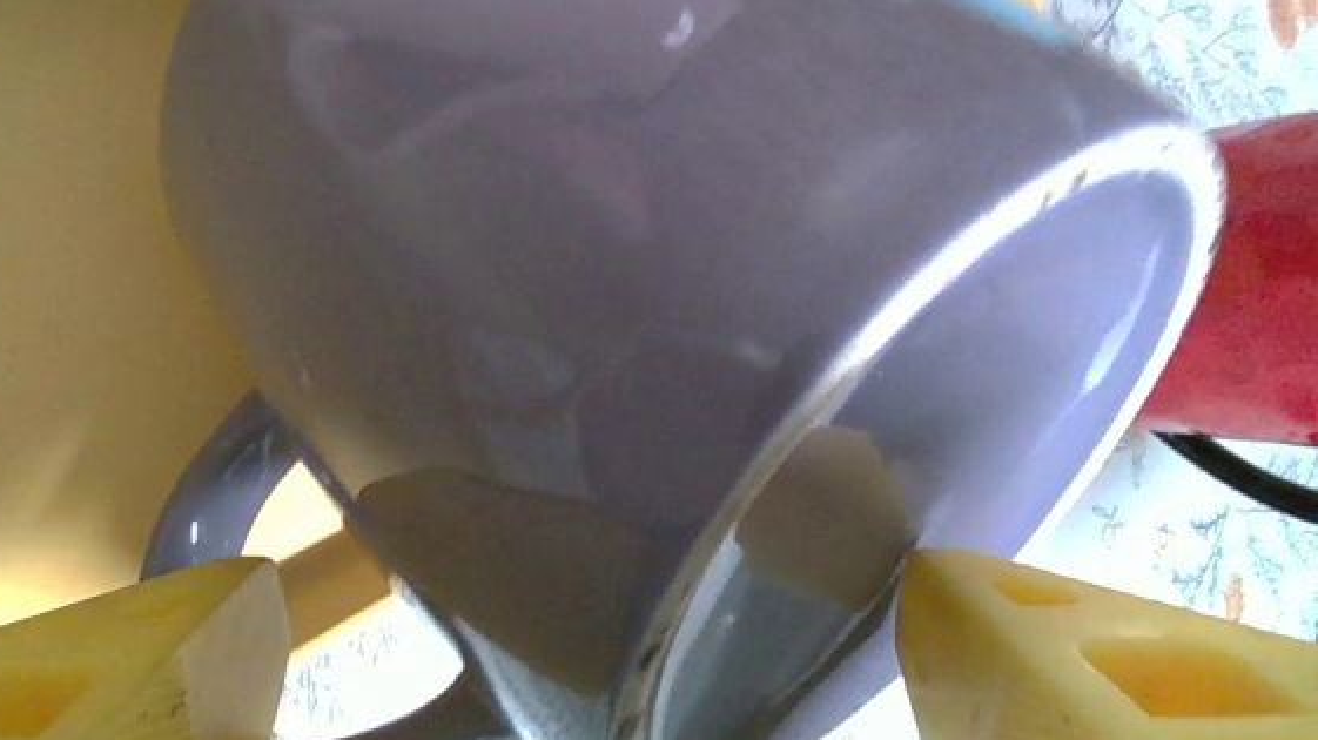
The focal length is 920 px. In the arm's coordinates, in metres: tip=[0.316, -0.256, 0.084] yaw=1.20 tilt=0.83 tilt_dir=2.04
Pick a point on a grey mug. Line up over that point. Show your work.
Grey mug: at (663, 381)
Going straight down, the gripper lands at: (352, 522)
Offset right in the picture ≈ -0.018 m, after correcting for the viewing angle (in raw pixels, the point is right of the landing spot)
Offset up in the picture ≈ 0.021 m
Picture right, in the arm's axes = (cos(yaw), sin(yaw)) = (cos(1.20), sin(1.20)) = (0.362, 0.932)
Picture up, in the arm's axes = (-sin(yaw), cos(yaw)) = (-0.932, 0.362)
Move = offset right × picture right + offset up × picture up = -0.018 × (0.362, 0.932) + 0.021 × (-0.932, 0.362) = (-0.026, -0.009) m
Target = tip + move = (0.316, -0.256) + (-0.026, -0.009) = (0.290, -0.265) m
Length of the move = √((-0.026)² + (-0.009)²) = 0.028 m
Lined up before moving (within 0.02 m)? 0.028 ≥ 0.02, so no
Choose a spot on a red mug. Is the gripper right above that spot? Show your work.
Red mug: at (1241, 374)
Going straight down, the gripper lands at: (352, 522)
Offset right in the picture ≈ 0.208 m
Offset up in the picture ≈ 0.021 m
Picture right, in the arm's axes = (cos(yaw), sin(yaw)) = (cos(1.20), sin(1.20)) = (0.362, 0.932)
Picture up, in the arm's axes = (-sin(yaw), cos(yaw)) = (-0.932, 0.362)
Move = offset right × picture right + offset up × picture up = 0.208 × (0.362, 0.932) + 0.021 × (-0.932, 0.362) = (0.056, 0.201) m
Target = tip + move = (0.316, -0.256) + (0.056, 0.201) = (0.372, -0.055) m
Length of the move = √(0.056² + 0.201²) = 0.209 m
Lined up (within 0.02 m)? 0.209 ≥ 0.02, so no
